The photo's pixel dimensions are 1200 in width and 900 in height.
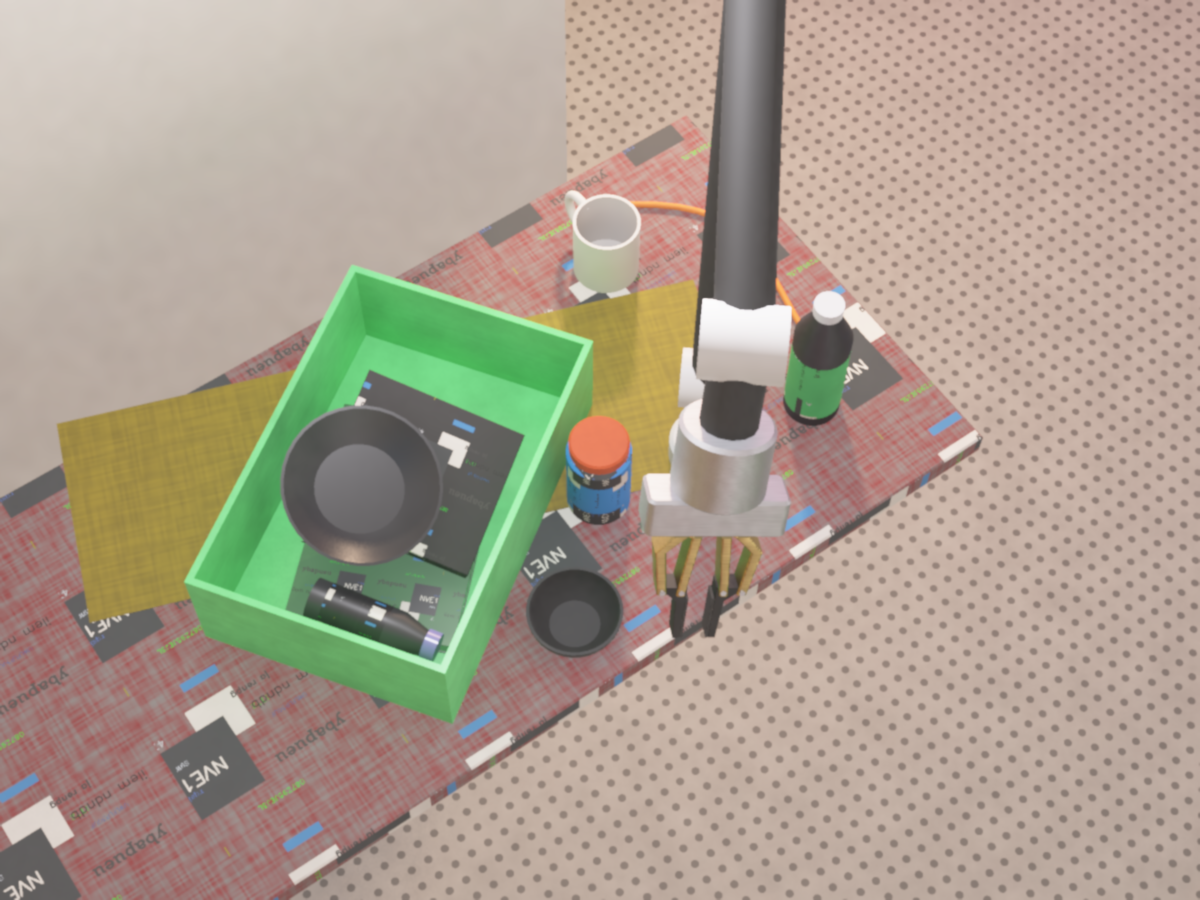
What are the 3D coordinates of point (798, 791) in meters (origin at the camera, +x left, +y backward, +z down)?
(-0.274, -2.775, 0.471)

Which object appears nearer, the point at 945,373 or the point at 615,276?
the point at 615,276

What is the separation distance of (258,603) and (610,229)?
59.9 centimetres

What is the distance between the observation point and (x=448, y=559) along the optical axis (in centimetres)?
194.0

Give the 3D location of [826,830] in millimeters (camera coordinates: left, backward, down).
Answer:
(-309, -2747, 520)

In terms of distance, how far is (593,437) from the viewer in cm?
193.4

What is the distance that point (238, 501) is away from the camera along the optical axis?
190.6 cm

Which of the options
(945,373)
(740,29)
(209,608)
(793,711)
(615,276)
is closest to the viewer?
(740,29)

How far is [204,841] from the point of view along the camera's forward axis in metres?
1.855

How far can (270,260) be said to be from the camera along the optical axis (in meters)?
2.467

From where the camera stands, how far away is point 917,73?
3411 mm

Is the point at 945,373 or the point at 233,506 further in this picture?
the point at 945,373

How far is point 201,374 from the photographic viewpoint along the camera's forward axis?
256.1 cm

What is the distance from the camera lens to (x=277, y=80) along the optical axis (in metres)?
2.224

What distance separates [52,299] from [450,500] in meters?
0.613

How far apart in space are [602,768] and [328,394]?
0.922 meters

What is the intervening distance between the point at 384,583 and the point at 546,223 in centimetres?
47.5

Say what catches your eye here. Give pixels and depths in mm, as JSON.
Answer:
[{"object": "bottle", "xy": [818, 362], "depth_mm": 1974}, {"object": "jar", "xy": [598, 470], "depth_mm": 1921}]
